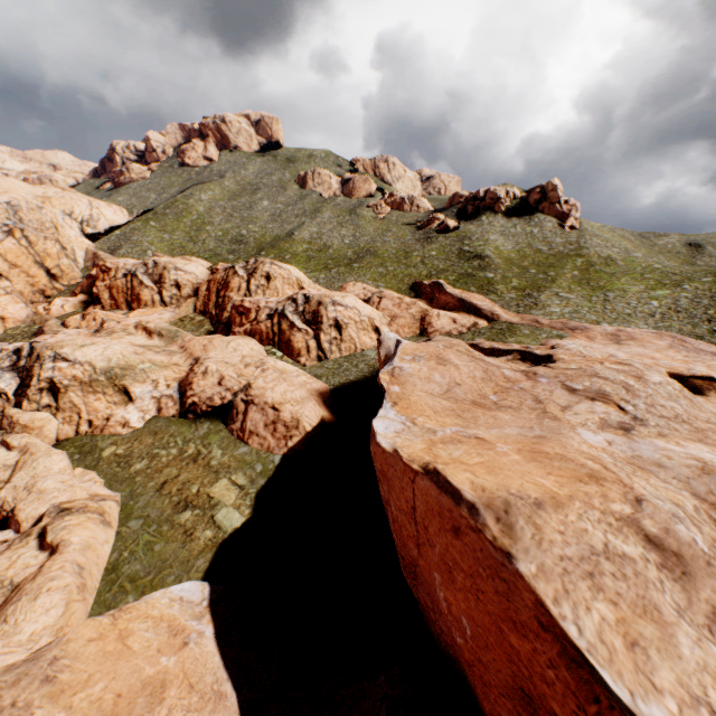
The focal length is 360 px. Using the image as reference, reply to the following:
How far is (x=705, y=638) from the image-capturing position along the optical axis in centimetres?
895

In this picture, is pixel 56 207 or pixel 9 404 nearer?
pixel 9 404

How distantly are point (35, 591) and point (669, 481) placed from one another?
26324 millimetres

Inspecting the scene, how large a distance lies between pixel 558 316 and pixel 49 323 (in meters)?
66.8

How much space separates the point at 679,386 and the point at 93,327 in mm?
63700

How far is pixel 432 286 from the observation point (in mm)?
51156

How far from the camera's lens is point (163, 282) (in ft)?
180

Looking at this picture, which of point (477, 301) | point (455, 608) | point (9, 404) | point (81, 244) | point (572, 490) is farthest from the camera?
point (81, 244)

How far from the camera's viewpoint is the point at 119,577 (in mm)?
19516

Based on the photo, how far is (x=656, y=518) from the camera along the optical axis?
11289 mm

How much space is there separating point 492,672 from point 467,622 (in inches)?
52.4

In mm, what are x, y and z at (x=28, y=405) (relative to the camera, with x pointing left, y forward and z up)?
(27135, 29484, -3916)

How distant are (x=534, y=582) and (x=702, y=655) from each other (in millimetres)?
3982

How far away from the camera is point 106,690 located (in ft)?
38.0

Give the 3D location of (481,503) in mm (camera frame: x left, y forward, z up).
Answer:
(-3847, 11141, -4543)

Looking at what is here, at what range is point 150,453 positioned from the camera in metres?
27.8

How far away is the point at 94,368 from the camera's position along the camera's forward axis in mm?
31328

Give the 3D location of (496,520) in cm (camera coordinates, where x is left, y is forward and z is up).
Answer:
(-406, 1052, -478)

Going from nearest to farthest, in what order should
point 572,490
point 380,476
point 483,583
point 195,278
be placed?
point 483,583 < point 572,490 < point 380,476 < point 195,278

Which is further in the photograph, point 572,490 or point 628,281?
point 628,281

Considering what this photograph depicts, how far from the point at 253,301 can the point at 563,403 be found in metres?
35.2

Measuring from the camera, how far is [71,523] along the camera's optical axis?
1911 centimetres

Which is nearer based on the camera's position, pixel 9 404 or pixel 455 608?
pixel 455 608
